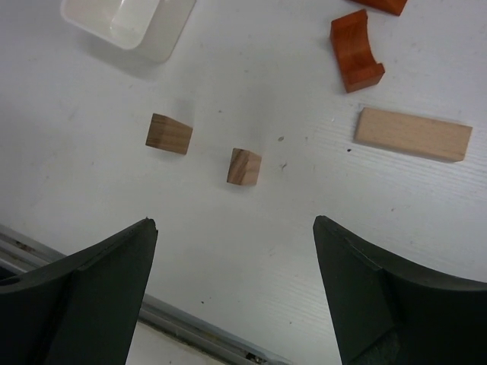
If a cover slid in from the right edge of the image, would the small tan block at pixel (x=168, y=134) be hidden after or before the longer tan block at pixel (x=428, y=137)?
after
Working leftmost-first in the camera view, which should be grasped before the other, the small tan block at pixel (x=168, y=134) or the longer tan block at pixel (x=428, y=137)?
the small tan block
